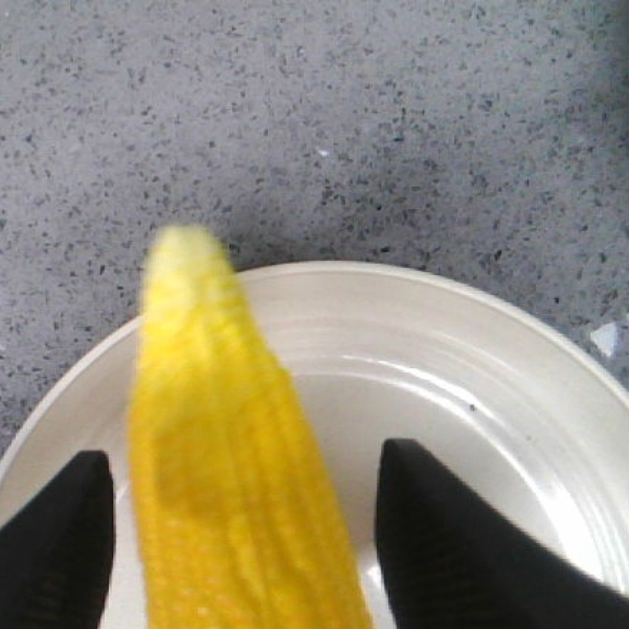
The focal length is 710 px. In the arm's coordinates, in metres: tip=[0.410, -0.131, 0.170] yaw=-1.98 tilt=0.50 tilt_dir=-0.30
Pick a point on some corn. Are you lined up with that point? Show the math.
Corn: at (255, 605)
Spot straight below the gripper: (247, 483)
Error right in the picture ≈ 0.002 m
Error up in the picture ≈ -0.020 m
Picture right, in the arm's axes = (cos(yaw), sin(yaw)) = (cos(-1.98), sin(-1.98)) = (-0.398, -0.917)
Picture up, in the arm's axes = (-sin(yaw), cos(yaw)) = (0.917, -0.398)
Move = error right * picture right + error up * picture up = 0.002 * (-0.398, -0.917) + (-0.020) * (0.917, -0.398) = (-0.019, 0.006) m
Goal = tip + move = (0.410, -0.131) + (-0.019, 0.006) = (0.391, -0.125) m
Distance to move = sqrt((-0.019)^2 + 0.006^2) = 0.01992 m
Lined up (within 0.02 m)? 0.01992 < 0.02, so yes
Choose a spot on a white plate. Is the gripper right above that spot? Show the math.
White plate: at (396, 351)
Spot straight below the gripper: (247, 483)
Error right in the picture ≈ 0.041 m
Error up in the picture ≈ 0.030 m
Picture right, in the arm's axes = (cos(yaw), sin(yaw)) = (cos(-1.98), sin(-1.98)) = (-0.398, -0.917)
Picture up, in the arm's axes = (-sin(yaw), cos(yaw)) = (0.917, -0.398)
Move = error right * picture right + error up * picture up = 0.041 * (-0.398, -0.917) + 0.030 * (0.917, -0.398) = (0.011, -0.050) m
Goal = tip + move = (0.410, -0.131) + (0.011, -0.050) = (0.421, -0.181) m
Distance to move = sqrt(0.011^2 + (-0.050)^2) = 0.051 m
Lined up (within 0.02 m)? 0.051 >= 0.02, so no
